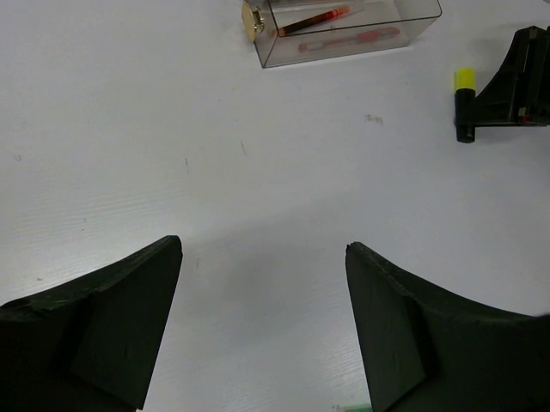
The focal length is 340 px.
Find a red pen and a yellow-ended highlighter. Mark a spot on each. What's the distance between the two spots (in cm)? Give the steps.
Red pen: at (376, 34), depth ≈ 40.0 cm
Yellow-ended highlighter: at (465, 76), depth ≈ 46.2 cm
Gap in the image plane ≈ 14.4 cm
Depth gap = 46.2 - 40.0 = 6.2 cm
Straight-line distance = sqrt(gap in the image plane^2 + depth gap^2) = sqrt(14.4^2 + 6.2^2) = 15.7 cm
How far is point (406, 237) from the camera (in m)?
0.413
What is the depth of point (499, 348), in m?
0.048
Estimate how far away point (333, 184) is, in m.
0.398
